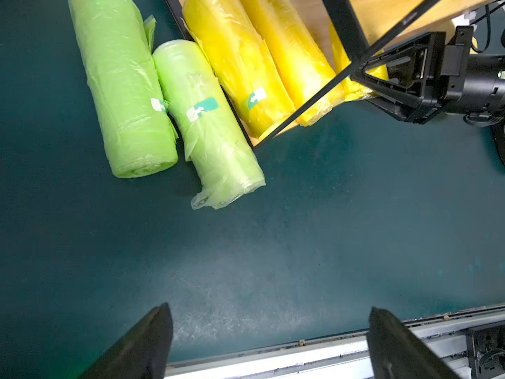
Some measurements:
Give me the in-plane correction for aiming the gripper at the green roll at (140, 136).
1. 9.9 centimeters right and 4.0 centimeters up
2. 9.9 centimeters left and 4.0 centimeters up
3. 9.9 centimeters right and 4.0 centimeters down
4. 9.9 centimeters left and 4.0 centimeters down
2.
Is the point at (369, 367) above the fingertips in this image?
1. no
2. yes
1.
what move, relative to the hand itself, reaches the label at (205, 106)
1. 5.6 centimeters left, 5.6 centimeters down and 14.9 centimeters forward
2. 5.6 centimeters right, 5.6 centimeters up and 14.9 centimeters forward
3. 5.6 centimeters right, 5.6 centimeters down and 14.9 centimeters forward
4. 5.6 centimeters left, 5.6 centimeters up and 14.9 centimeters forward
4.
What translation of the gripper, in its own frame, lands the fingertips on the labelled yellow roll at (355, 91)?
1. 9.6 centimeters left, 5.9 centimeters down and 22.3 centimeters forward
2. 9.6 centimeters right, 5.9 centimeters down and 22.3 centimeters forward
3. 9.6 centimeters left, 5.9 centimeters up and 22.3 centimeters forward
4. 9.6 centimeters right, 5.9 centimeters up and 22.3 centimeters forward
4.
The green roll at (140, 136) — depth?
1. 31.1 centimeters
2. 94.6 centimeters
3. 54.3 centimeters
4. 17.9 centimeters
4.
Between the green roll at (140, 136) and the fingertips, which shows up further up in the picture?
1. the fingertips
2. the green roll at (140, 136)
2.
